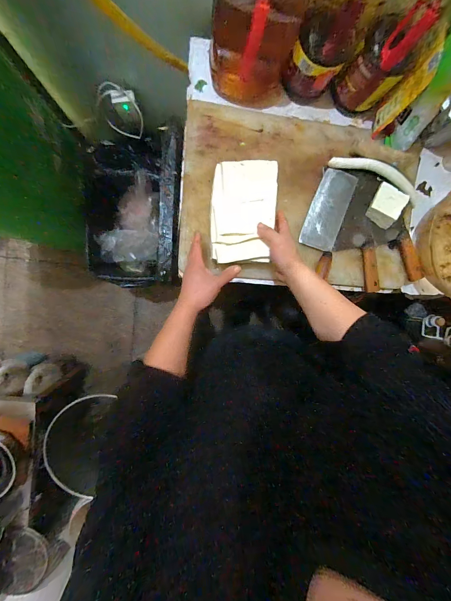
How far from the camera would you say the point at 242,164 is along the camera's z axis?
474 mm

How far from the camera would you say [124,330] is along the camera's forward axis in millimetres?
1309

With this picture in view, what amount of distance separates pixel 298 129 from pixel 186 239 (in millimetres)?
352

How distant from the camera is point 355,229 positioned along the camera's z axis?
588 millimetres

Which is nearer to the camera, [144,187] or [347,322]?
[347,322]

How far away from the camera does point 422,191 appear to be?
2.079ft

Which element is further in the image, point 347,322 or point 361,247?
point 361,247

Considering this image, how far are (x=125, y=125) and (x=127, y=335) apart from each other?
0.908m

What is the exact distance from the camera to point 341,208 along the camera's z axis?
58.1cm

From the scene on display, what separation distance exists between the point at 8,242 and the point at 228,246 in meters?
1.278

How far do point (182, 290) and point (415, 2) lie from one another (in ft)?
1.885

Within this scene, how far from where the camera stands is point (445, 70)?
1.420ft

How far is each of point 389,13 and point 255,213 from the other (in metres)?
0.370

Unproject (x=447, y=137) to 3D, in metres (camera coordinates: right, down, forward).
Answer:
(0.512, -0.378, 0.585)

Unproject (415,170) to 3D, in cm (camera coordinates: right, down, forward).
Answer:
(45.5, -31.1, 60.6)

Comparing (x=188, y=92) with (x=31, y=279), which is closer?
(x=188, y=92)

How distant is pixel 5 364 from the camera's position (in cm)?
110.5

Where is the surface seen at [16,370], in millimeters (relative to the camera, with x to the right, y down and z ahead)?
(-913, 303, 1113)

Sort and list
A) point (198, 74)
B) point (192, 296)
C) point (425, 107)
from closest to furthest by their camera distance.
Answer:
point (192, 296) < point (425, 107) < point (198, 74)

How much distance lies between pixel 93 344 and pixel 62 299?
273 millimetres

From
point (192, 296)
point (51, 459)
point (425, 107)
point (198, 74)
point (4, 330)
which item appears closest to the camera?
point (192, 296)

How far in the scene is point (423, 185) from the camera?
2.077ft

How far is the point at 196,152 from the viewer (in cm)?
53.8
